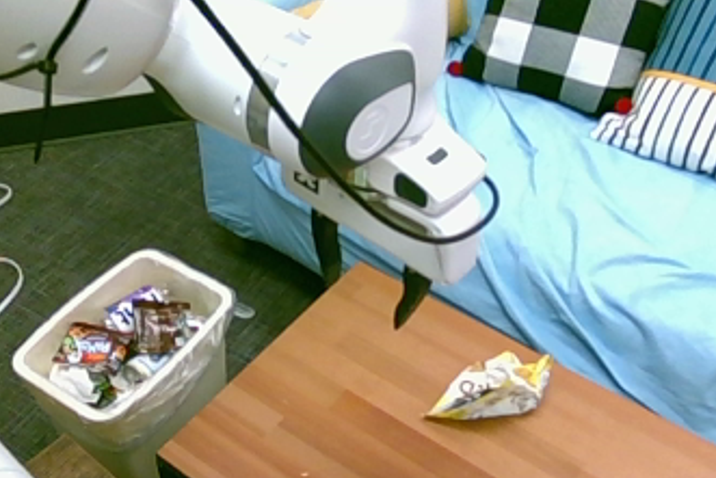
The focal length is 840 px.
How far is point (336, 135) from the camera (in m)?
0.554
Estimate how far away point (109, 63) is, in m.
0.371
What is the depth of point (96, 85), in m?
0.390
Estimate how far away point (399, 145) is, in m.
0.656
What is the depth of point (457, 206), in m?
0.672
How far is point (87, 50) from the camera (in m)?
0.359
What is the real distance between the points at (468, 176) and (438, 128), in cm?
5.0
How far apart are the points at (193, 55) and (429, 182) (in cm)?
20.2
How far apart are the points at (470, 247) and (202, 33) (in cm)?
27.8
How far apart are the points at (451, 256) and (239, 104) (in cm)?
21.9
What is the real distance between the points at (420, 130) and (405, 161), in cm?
2.7
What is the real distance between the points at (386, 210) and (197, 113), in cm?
18.8
